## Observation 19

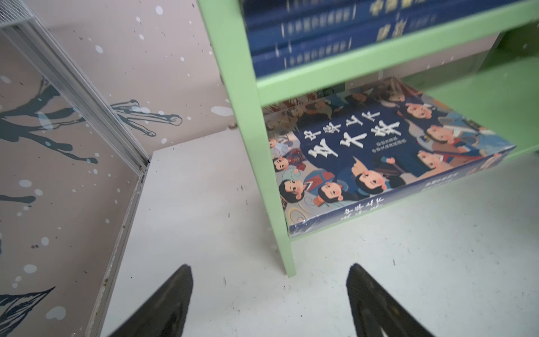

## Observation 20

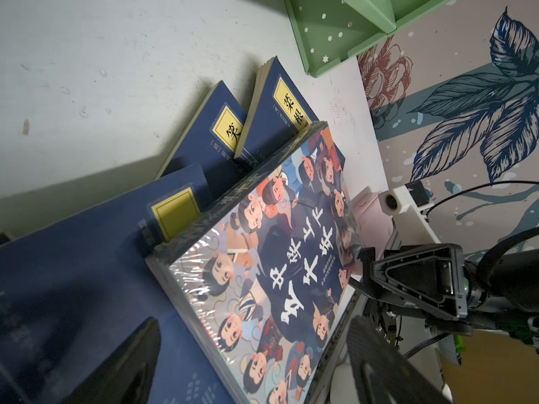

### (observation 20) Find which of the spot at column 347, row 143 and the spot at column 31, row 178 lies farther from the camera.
The spot at column 347, row 143.

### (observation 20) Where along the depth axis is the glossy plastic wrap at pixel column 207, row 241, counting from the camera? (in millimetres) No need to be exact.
Roughly 130mm.

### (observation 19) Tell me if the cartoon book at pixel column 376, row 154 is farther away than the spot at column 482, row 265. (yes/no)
No.

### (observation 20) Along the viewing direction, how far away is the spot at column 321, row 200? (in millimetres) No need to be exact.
Roughly 248mm.

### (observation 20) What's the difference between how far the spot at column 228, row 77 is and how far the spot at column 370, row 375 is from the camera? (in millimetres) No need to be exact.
Roughly 150mm.

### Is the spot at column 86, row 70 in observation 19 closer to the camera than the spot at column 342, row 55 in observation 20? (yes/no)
No.

